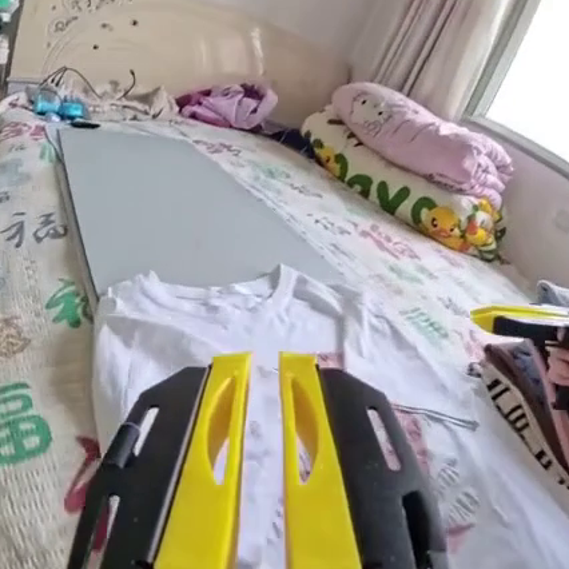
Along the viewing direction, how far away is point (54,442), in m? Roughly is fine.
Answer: 0.26
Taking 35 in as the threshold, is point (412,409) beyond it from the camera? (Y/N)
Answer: N.
